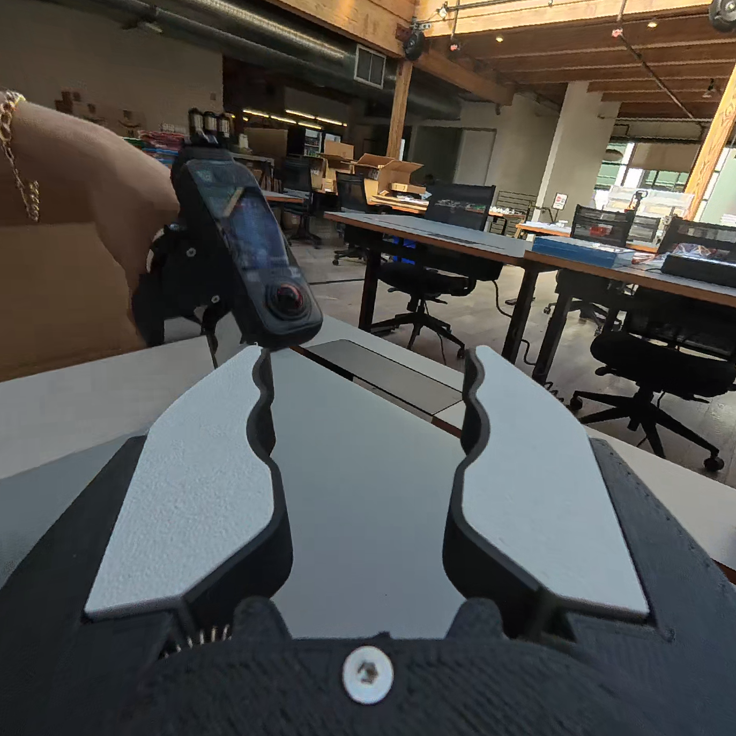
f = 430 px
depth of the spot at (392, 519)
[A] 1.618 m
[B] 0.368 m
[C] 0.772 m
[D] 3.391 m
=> [B]
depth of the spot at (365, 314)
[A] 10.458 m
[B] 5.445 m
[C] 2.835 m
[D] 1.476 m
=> [C]
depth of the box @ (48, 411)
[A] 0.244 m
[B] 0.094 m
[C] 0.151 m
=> [A]
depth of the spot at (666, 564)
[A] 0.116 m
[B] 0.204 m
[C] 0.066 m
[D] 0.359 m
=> [C]
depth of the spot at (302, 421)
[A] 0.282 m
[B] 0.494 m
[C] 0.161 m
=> [B]
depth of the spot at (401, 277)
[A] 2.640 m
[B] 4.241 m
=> [A]
